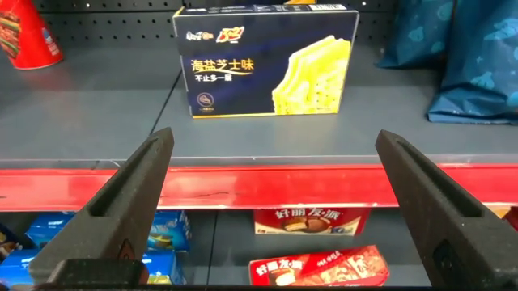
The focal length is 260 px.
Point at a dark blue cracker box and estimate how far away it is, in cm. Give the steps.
Location: (263, 61)
Edges: (180, 63), (349, 58)
Size in pixels = sqrt((349 - 180)^2 + (63 - 58)^2) = 169 px
Physical size: about 18.7 cm
Distance from the camera = focal length * physical size / size in pixels = 260 * 18.7 / 169 = 28.8 cm
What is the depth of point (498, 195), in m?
0.27
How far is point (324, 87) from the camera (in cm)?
31.6
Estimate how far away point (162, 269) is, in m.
0.50
